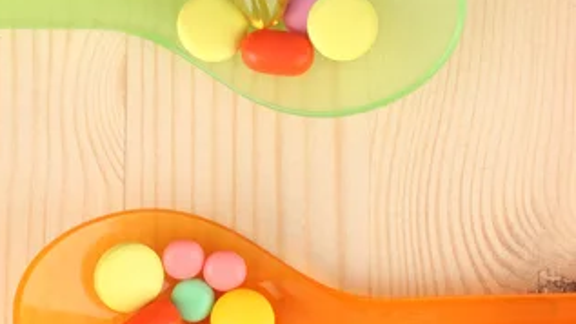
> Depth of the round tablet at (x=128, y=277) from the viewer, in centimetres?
26.9
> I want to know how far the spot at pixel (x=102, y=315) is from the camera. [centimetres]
27.3
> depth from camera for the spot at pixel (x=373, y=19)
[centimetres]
27.4
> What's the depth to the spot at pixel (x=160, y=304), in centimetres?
27.0
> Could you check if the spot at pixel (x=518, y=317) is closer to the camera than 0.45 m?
Yep
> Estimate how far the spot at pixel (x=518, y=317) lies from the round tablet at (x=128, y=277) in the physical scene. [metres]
0.055
